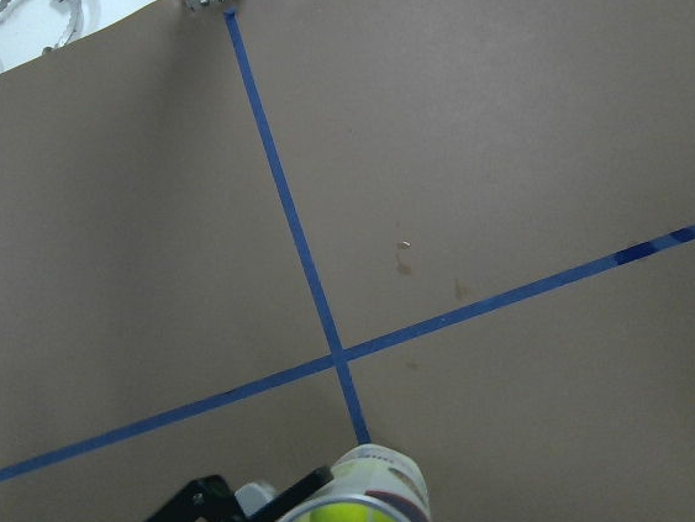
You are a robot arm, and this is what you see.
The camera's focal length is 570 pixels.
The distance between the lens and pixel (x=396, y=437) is 44.9 centimetres.
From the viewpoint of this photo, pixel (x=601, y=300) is 44.9 centimetres away.
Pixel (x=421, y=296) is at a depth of 47.1 centimetres.
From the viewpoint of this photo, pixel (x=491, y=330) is 45.7 centimetres away.
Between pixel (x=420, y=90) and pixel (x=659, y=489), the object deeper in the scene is pixel (x=420, y=90).
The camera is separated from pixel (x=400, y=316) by 47.0 centimetres.
